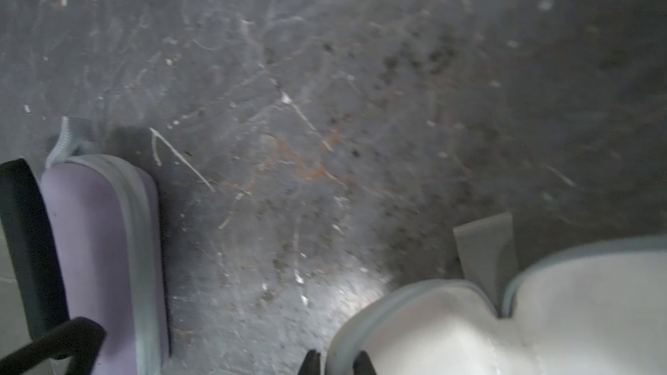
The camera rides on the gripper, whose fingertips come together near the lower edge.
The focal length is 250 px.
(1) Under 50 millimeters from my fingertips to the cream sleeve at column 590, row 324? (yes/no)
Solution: No.
